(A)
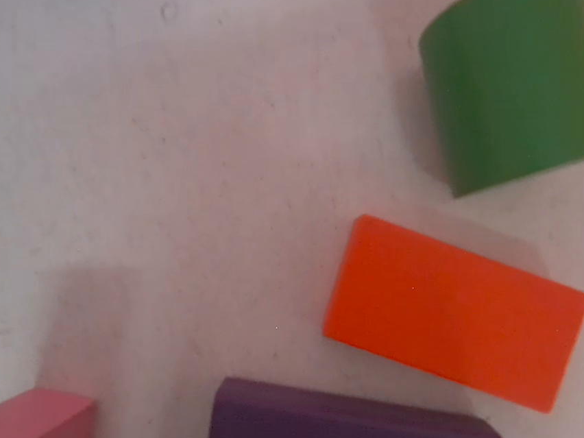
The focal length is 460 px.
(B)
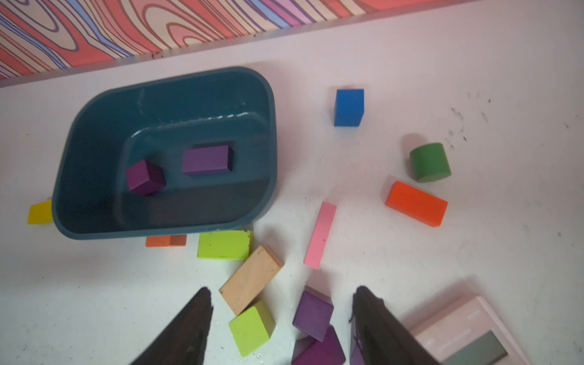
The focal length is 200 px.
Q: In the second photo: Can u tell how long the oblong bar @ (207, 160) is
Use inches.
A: 2.5 inches
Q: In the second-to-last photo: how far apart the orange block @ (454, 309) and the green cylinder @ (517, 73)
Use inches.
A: 1.7 inches
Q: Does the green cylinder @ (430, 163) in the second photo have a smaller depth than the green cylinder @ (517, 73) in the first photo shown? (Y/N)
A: N
